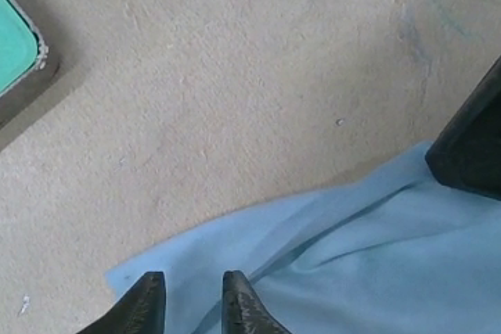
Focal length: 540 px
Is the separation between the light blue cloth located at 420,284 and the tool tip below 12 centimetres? Yes
